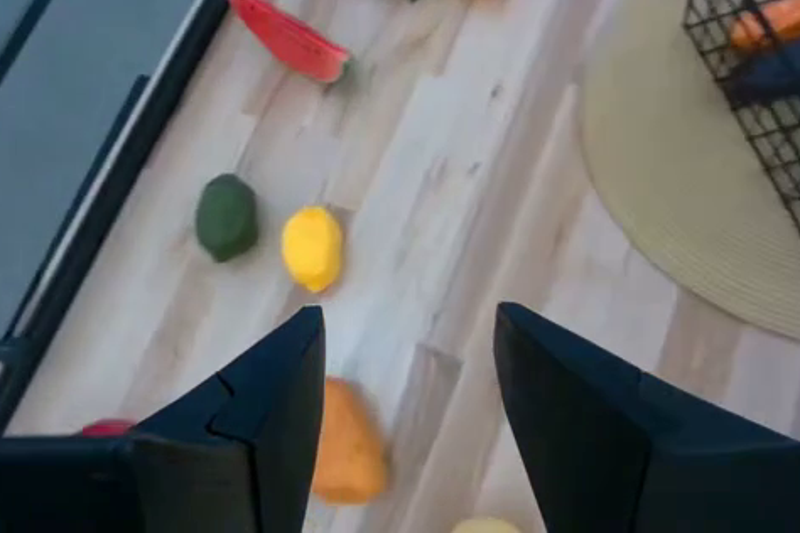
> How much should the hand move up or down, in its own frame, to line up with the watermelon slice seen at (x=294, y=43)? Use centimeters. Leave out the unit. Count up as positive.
5.1
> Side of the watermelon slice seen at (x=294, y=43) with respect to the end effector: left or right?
left
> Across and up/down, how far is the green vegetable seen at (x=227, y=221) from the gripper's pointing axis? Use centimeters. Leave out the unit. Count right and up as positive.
-12.3, -9.2
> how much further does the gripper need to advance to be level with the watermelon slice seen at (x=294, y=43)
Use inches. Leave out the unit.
17.0
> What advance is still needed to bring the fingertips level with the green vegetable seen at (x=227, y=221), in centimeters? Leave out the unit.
34.4
